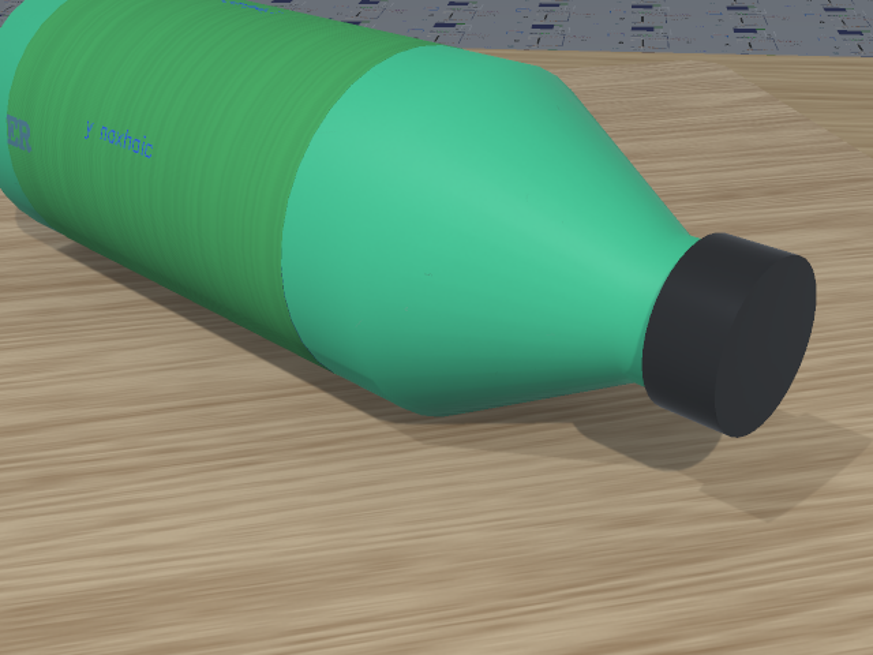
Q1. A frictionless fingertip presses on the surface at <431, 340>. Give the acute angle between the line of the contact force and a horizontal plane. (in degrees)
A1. ~10 deg

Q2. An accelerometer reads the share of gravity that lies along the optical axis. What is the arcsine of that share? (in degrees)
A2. ~28 deg

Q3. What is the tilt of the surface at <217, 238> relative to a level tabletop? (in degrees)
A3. ~88 deg

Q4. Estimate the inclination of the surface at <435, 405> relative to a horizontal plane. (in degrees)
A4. ~48 deg

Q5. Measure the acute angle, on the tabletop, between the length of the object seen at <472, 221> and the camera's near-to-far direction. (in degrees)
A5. ~45 deg

